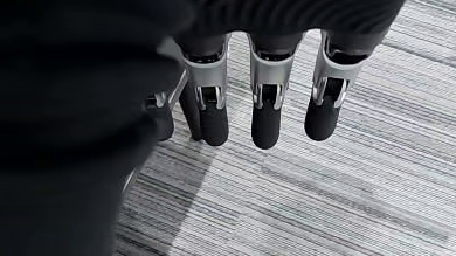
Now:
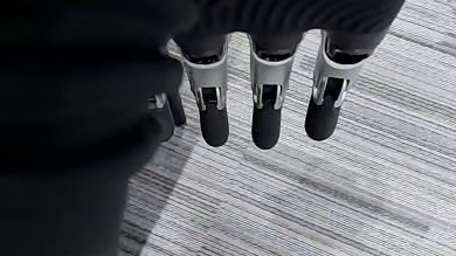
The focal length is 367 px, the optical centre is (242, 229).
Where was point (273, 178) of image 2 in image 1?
[291, 190]
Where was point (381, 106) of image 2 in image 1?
[395, 119]
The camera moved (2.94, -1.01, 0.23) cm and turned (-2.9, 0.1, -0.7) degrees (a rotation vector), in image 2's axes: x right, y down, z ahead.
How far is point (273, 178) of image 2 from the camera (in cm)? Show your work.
In image 1: (291, 190)
Lens distortion: small
With the camera's turn undone = (291, 190) rotated by (2.9, -0.1, 0.7) degrees = (291, 172)
Disparity in x = 291 - 273 = 18 px
Pixels from centre = 291 - 242 = 49 px
Depth = (focal length * move right - pixels from centre * move ahead) / disparity = (367 * 2.94 - 49 * 0.23) / 18 = (1078.98 - 11.27) / 18 = 1067.71 / 18 = 59.3 cm
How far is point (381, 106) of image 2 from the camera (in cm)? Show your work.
In image 1: (395, 119)
Lens distortion: small
With the camera's turn undone = (395, 119) rotated by (2.9, -0.1, 0.7) degrees = (398, 100)
Disparity in x = 398 - 381 = 17 px
Pixels from centre = 398 - 242 = 156 px
Depth = (focal length * move right - pixels from centre * move ahead) / disparity = (367 * 2.94 - 156 * 0.23) / 17 = (1078.98 - 35.88) / 17 = 1043.1 / 17 = 61.4 cm
